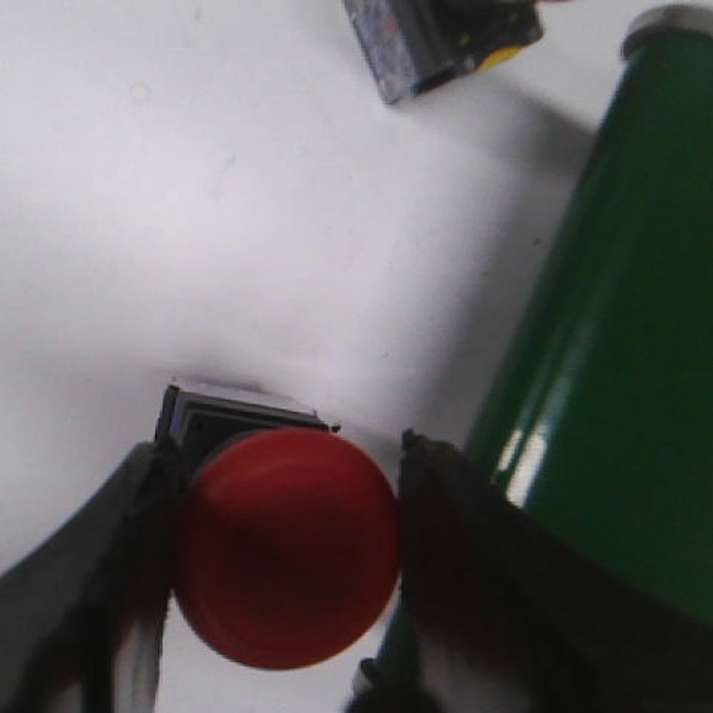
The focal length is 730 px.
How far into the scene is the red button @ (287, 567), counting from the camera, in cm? Close to 11.2 centimeters.
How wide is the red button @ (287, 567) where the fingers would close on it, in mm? It's about 35 millimeters across.
